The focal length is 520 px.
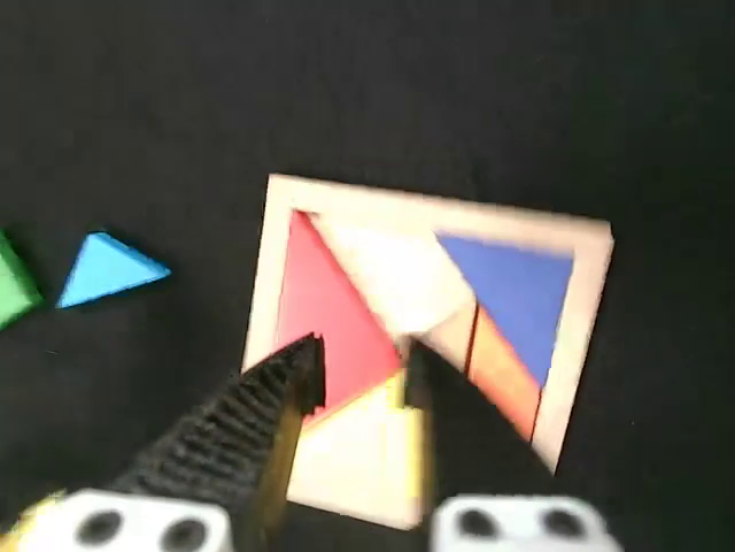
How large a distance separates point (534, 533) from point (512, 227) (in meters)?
0.116

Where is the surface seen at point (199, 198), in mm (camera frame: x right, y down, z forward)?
(-64, -28, 187)

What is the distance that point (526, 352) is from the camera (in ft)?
0.595

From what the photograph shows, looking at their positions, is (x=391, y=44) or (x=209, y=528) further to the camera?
(x=391, y=44)

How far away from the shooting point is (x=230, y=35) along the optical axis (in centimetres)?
17.8

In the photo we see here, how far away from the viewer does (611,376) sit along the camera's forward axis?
18.2 centimetres

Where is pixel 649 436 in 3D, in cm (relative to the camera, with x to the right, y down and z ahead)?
(9.6, 5.7, 18.5)

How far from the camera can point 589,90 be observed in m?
0.167

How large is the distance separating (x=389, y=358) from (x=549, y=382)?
5.7 centimetres

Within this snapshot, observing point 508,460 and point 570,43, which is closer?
point 508,460

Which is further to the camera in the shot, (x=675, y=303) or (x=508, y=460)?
(x=675, y=303)

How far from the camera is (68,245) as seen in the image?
196 mm

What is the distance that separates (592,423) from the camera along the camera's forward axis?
0.186 meters

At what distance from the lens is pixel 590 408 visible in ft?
0.608

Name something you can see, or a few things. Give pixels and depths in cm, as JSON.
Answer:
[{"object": "square wooden tray", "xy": [573, 346], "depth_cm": 17.9}, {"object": "red triangle", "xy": [327, 304], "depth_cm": 18.6}, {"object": "yellow triangle", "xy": [357, 450], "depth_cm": 19.6}]

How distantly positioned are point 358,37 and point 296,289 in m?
0.088

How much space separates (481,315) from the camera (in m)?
0.181
